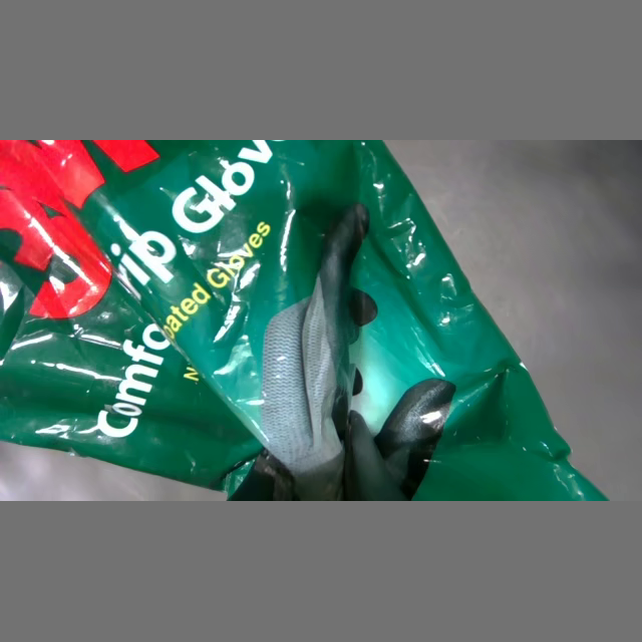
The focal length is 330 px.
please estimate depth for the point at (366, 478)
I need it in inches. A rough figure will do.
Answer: 2 in
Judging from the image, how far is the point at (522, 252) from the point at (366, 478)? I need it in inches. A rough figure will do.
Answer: 4 in
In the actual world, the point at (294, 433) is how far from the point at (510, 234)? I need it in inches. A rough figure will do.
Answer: 4 in
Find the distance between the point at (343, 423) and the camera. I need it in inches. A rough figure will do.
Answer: 3 in
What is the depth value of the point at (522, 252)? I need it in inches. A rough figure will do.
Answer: 5 in
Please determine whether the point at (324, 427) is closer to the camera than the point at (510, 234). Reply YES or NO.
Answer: YES
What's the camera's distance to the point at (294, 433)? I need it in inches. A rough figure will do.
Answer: 3 in
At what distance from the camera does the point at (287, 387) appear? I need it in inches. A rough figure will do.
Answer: 3 in
